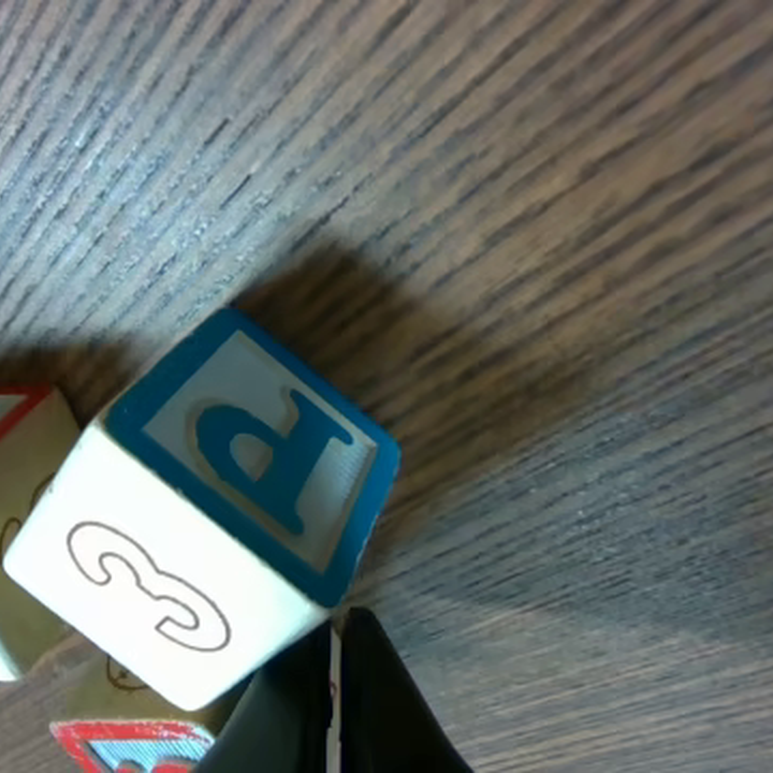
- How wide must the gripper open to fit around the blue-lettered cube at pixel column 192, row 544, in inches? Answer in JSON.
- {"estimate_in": 1.2}
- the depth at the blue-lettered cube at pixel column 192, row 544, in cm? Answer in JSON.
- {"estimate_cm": 7.2}
